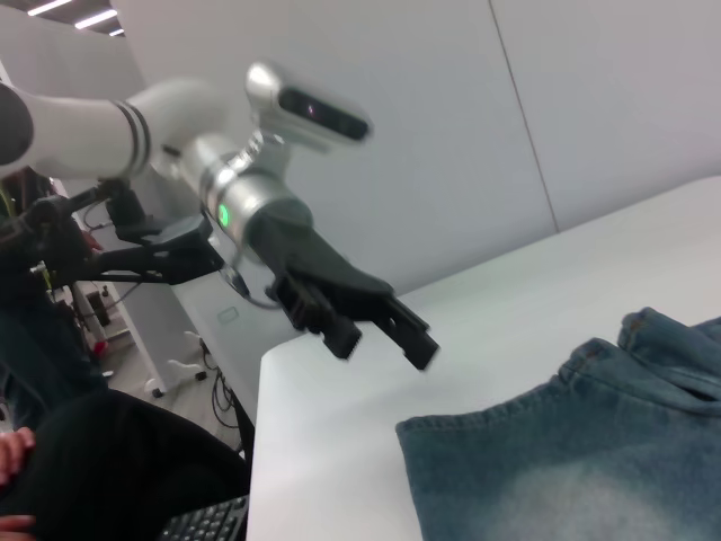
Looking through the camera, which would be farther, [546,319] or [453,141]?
[453,141]

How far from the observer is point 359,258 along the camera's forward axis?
855mm

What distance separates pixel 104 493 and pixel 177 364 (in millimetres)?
2287

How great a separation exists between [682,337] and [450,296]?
34.3 centimetres

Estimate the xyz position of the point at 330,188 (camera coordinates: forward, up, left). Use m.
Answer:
(0.827, 0.101, 0.045)

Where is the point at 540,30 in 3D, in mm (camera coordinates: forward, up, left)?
(790, 277, -197)

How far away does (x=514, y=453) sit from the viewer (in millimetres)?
440

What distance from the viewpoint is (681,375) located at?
0.430 metres

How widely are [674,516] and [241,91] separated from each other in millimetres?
628

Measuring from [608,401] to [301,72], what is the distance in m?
0.518

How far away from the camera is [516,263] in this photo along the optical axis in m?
0.806

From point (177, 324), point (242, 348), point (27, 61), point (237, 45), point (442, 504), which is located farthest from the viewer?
point (177, 324)

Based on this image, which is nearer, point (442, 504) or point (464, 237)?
point (442, 504)

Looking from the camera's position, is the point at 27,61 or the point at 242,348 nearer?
the point at 242,348

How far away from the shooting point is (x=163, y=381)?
10.034 feet

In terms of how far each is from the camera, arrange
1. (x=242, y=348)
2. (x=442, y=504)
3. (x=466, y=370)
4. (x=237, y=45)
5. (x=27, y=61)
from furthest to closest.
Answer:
1. (x=27, y=61)
2. (x=242, y=348)
3. (x=237, y=45)
4. (x=466, y=370)
5. (x=442, y=504)

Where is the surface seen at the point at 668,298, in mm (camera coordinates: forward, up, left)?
(574, -22, -251)

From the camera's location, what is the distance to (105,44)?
312.5cm

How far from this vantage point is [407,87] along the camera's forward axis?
2.616 ft

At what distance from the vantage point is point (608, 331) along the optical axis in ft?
1.835

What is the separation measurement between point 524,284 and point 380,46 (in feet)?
1.035

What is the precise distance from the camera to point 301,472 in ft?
1.750

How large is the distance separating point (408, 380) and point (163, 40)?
1.531 ft
